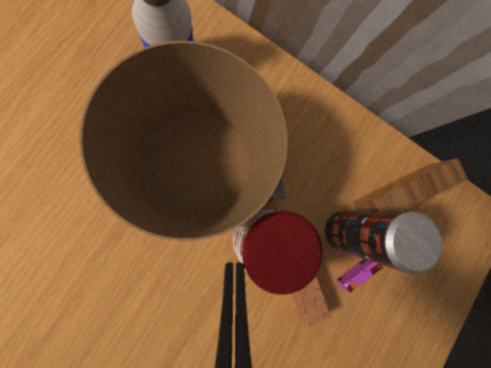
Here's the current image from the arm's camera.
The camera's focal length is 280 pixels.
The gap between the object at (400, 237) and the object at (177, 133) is 0.104 m.
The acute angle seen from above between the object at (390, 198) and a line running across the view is 25°.
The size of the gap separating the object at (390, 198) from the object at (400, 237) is 0.004 m.
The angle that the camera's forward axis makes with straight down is 9°.
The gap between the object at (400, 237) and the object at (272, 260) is 0.046 m.
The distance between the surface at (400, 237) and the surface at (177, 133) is 0.265 m.
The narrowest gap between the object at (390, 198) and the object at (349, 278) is 0.048 m.
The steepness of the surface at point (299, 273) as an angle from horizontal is 0°.
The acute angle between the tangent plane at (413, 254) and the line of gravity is 90°.
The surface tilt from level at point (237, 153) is 0°.
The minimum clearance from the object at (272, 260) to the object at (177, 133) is 0.010 m.
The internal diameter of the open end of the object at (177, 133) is 0.155 m.
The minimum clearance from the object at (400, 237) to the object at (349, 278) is 0.020 m.
